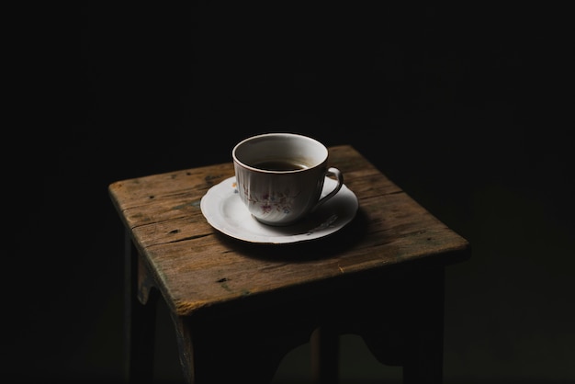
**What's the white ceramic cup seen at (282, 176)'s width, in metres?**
0.083

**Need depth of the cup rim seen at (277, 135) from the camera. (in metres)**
1.118

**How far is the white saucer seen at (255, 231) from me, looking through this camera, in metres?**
1.071

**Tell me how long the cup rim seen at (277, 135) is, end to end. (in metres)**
0.087

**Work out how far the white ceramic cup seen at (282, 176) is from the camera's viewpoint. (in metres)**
1.043

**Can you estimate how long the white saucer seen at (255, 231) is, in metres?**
0.138

